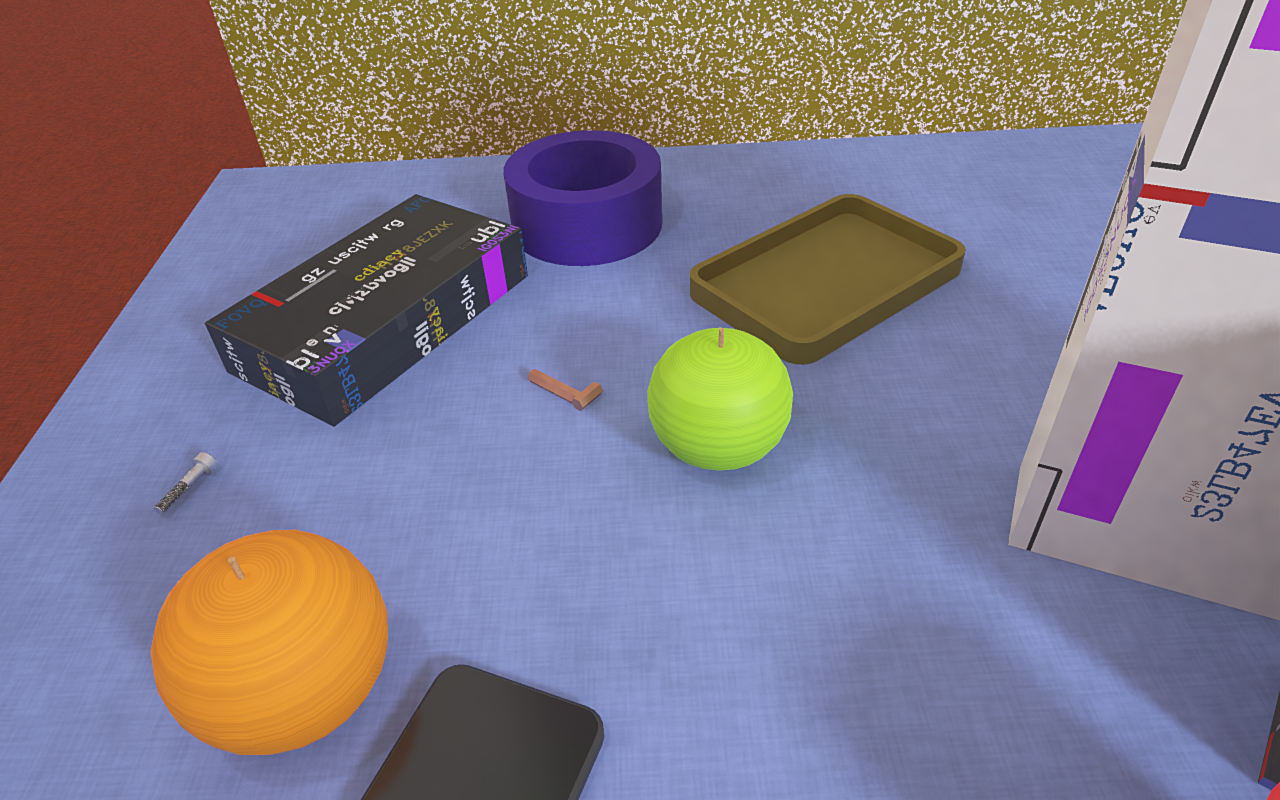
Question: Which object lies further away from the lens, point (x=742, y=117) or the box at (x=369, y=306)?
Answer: Point (x=742, y=117)

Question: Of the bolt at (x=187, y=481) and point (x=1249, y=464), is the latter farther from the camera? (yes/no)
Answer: No

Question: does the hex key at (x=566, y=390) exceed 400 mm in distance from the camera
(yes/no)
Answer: Yes

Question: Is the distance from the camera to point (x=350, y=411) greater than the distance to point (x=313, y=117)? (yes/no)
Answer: No

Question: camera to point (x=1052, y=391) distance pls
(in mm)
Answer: 388 mm

